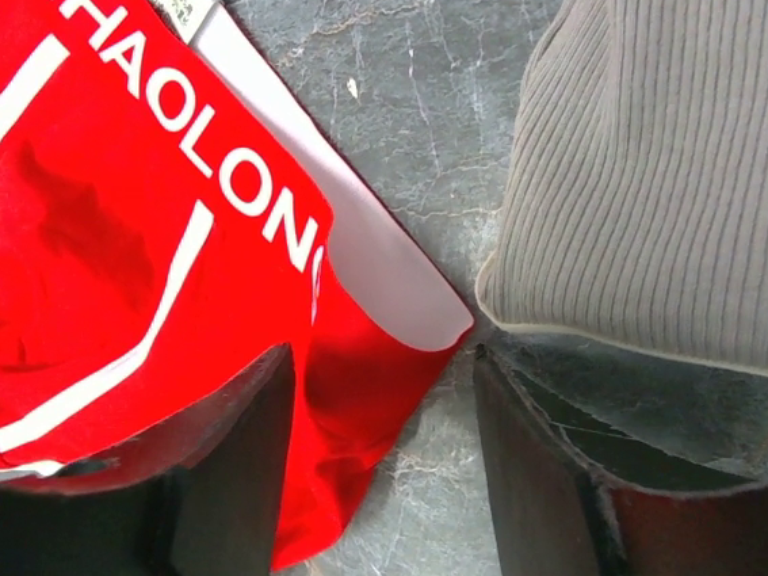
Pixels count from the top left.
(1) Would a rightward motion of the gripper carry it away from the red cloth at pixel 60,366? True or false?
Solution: True.
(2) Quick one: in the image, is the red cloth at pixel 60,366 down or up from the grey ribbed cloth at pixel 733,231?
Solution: Down.
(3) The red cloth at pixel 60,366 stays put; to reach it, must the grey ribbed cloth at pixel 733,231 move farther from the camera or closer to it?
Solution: Farther.
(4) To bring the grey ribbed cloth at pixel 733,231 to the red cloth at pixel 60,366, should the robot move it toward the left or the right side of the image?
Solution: Left.
